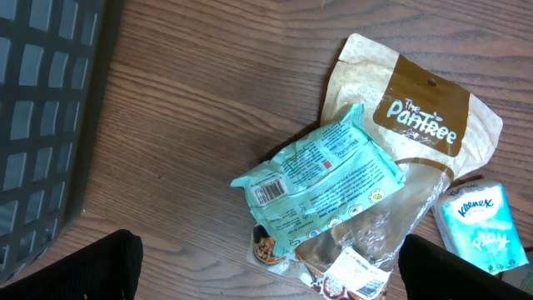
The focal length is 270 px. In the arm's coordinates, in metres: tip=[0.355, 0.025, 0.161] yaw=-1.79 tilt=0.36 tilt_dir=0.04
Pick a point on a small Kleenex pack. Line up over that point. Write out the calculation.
Small Kleenex pack: at (470, 208)
Going straight down, the gripper lands at: (281, 173)
Offset right in the image: about 0.156 m
Offset up in the image: about -0.026 m
Image right, in the arm's axes = (cos(yaw), sin(yaw)) = (cos(-1.79), sin(-1.79)) = (-0.217, -0.976)
Image up, in the arm's axes = (-sin(yaw), cos(yaw)) = (0.976, -0.217)
Move = offset right * image right + offset up * image up = 0.156 * (-0.217, -0.976) + (-0.026) * (0.976, -0.217) = (-0.059, -0.147) m
New position = tip + move = (0.355, 0.025) + (-0.059, -0.147) = (0.296, -0.122) m
Distance to move = sqrt((-0.059)^2 + (-0.147)^2) = 0.158 m
Lined up before the move (within 0.02 m)? 0.158 >= 0.02, so no
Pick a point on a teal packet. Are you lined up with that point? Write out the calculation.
Teal packet: at (331, 174)
Going straight down, the gripper lands at: (281, 173)
Offset right in the image: about 0.040 m
Offset up in the image: about 0.003 m
Image right, in the arm's axes = (cos(yaw), sin(yaw)) = (cos(-1.79), sin(-1.79)) = (-0.217, -0.976)
Image up, in the arm's axes = (-sin(yaw), cos(yaw)) = (0.976, -0.217)
Move = offset right * image right + offset up * image up = 0.040 * (-0.217, -0.976) + 0.003 * (0.976, -0.217) = (-0.006, -0.040) m
New position = tip + move = (0.355, 0.025) + (-0.006, -0.040) = (0.349, -0.015) m
Distance to move = sqrt((-0.006)^2 + (-0.040)^2) = 0.040 m
Lined up (within 0.02 m)? 0.040 >= 0.02, so no
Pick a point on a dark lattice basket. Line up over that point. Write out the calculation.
Dark lattice basket: at (58, 32)
Going straight down, the gripper lands at: (281, 173)
Offset right in the image: about -0.152 m
Offset up in the image: about 0.102 m
Image right, in the arm's axes = (cos(yaw), sin(yaw)) = (cos(-1.79), sin(-1.79)) = (-0.217, -0.976)
Image up, in the arm's axes = (-sin(yaw), cos(yaw)) = (0.976, -0.217)
Move = offset right * image right + offset up * image up = -0.152 * (-0.217, -0.976) + 0.102 * (0.976, -0.217) = (0.133, 0.126) m
New position = tip + move = (0.355, 0.025) + (0.133, 0.126) = (0.488, 0.151) m
Distance to move = sqrt(0.133^2 + 0.126^2) = 0.183 m
Lined up before the move (within 0.02 m)? 0.183 >= 0.02, so no
